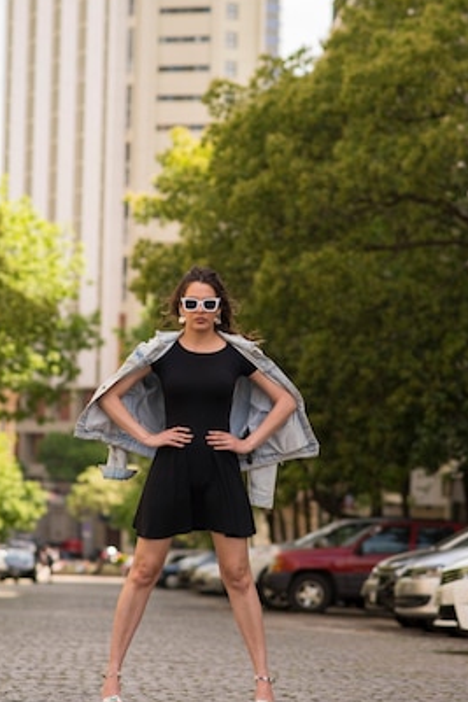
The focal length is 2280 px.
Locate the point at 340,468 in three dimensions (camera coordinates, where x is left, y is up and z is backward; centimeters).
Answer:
(-187, -205, -3997)

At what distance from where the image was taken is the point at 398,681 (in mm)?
15209

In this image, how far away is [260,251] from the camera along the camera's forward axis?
34.6 meters

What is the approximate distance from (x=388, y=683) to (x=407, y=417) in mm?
22110

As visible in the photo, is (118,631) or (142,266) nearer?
(118,631)

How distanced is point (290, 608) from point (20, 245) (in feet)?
81.7

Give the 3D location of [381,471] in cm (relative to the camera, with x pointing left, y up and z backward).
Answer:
(-251, -206, -3901)

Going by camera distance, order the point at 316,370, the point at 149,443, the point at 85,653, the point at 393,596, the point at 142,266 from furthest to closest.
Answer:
the point at 142,266, the point at 316,370, the point at 393,596, the point at 85,653, the point at 149,443

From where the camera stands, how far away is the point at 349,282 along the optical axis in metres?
33.5

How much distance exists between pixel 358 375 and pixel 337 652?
51.7 ft

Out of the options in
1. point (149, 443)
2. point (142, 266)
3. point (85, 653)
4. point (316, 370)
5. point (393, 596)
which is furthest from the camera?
point (142, 266)

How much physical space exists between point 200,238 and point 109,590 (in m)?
20.3

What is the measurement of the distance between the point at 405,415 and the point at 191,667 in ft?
68.1

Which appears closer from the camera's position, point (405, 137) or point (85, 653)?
point (85, 653)

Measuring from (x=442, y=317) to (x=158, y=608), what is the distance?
304 inches

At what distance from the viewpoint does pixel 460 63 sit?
3084 cm

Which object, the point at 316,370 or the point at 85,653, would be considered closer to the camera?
the point at 85,653

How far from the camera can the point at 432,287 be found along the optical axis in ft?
113

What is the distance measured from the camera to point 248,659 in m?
17.6

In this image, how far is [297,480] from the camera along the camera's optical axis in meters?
43.7

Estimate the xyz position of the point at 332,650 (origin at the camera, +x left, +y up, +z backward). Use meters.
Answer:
(-0.87, -2.66, -20.37)

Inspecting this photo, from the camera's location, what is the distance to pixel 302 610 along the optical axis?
120ft

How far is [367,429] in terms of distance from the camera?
3782cm
